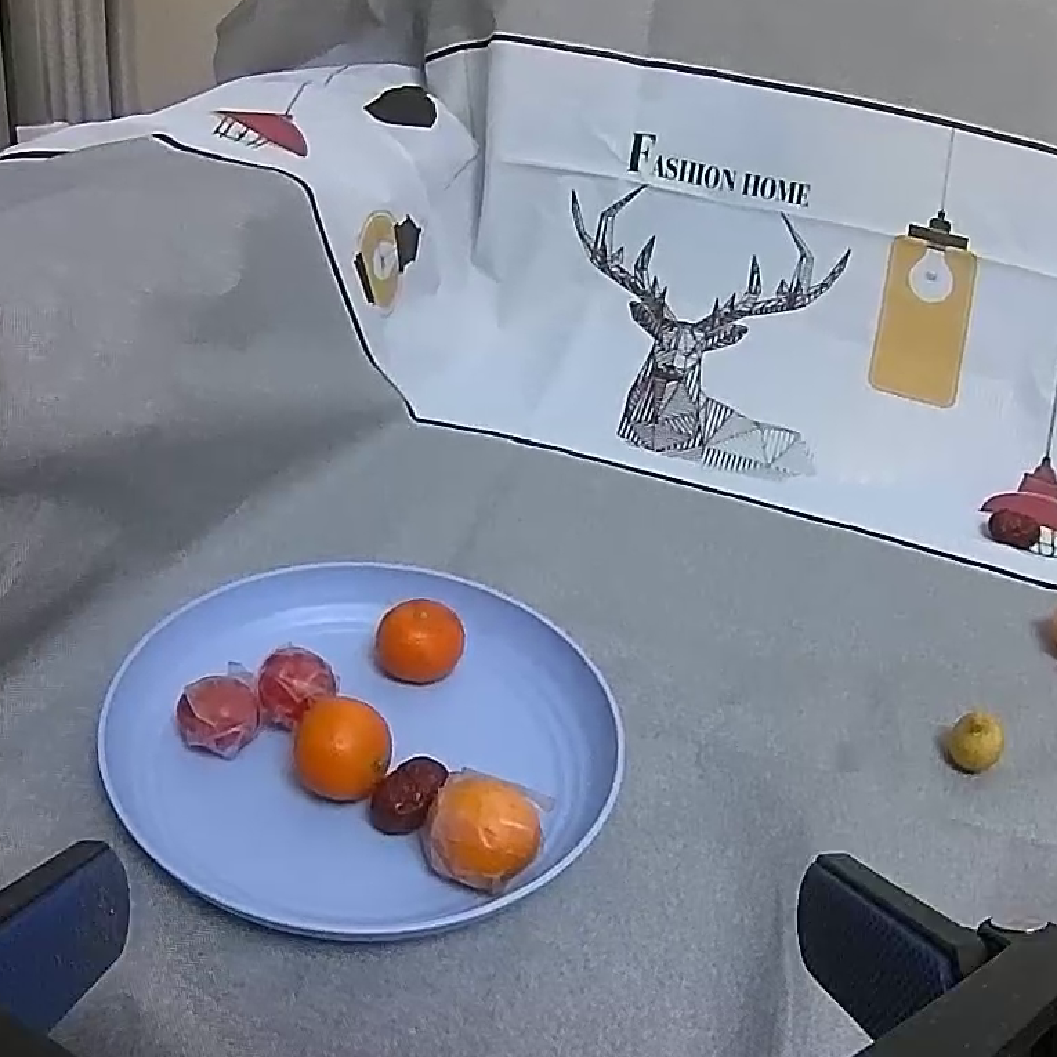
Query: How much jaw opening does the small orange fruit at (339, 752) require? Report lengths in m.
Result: 0.035
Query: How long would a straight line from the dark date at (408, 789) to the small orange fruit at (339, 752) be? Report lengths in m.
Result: 0.028
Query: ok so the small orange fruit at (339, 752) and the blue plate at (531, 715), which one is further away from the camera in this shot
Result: blue plate
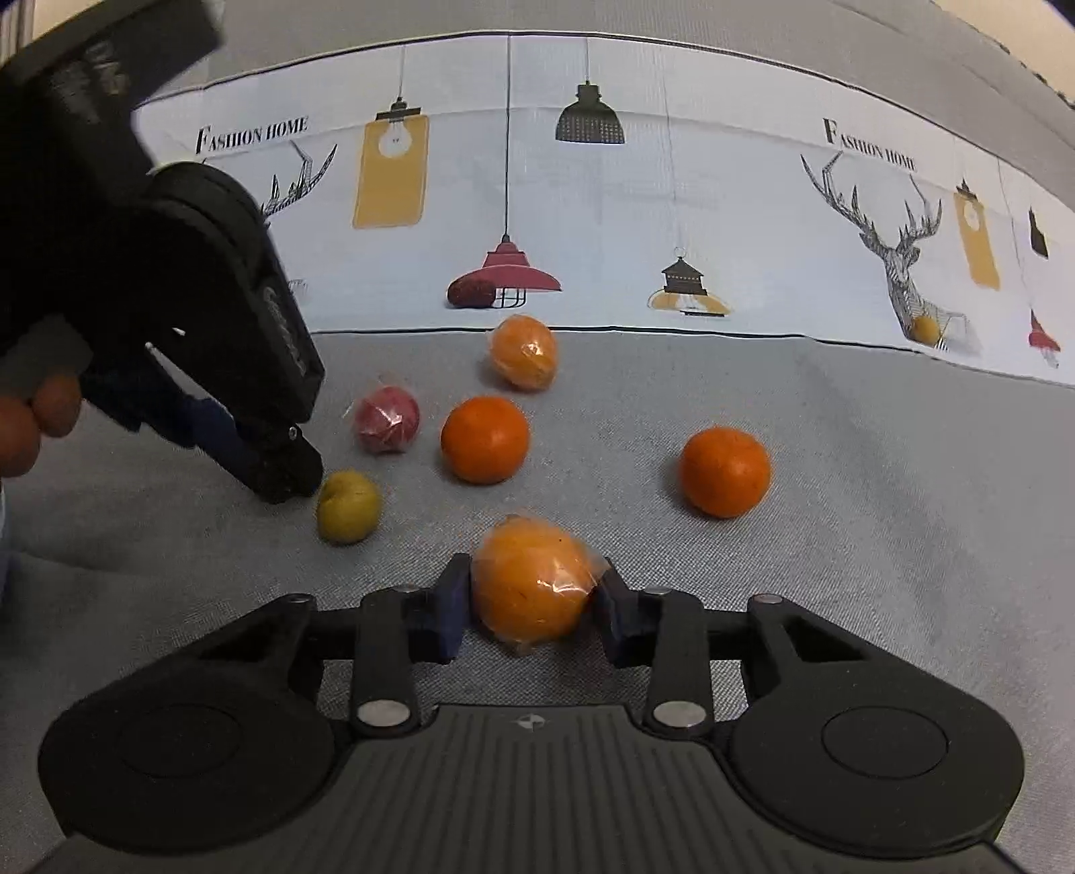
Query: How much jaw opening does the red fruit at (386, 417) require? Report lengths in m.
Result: 0.029
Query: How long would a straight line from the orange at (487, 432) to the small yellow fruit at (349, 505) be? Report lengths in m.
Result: 0.061
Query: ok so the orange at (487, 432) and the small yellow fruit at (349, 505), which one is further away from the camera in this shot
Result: orange
